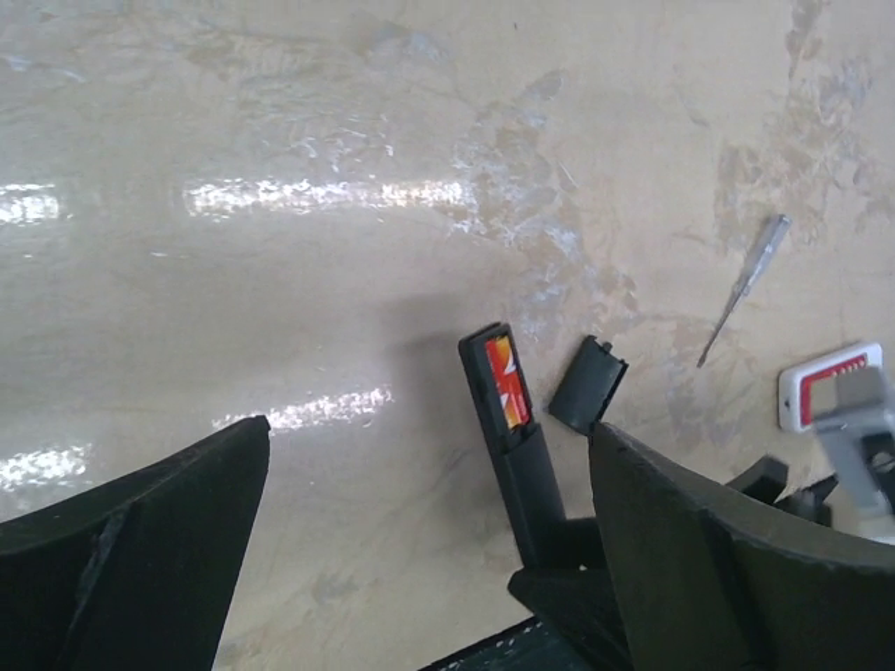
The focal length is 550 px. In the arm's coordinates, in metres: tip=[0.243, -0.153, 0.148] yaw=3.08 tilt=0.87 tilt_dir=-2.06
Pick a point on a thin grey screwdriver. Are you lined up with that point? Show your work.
Thin grey screwdriver: at (760, 257)
Spot straight below the gripper: (314, 370)
Offset right in the image ≈ 0.343 m
Offset up in the image ≈ 0.070 m
Image right, in the arm's axes = (cos(yaw), sin(yaw)) = (cos(3.08), sin(3.08)) = (-0.998, 0.062)
Image up, in the arm's axes = (-sin(yaw), cos(yaw)) = (-0.062, -0.998)
Move = offset right × image right + offset up × image up = 0.343 × (-0.998, 0.062) + 0.070 × (-0.062, -0.998) = (-0.347, -0.049) m
New position = tip + move = (0.243, -0.153) + (-0.347, -0.049) = (-0.104, -0.202) m
Distance to move = √((-0.347)² + (-0.049)²) = 0.350 m
Lined up (within 0.02 m)? 0.350 ≥ 0.02, so no
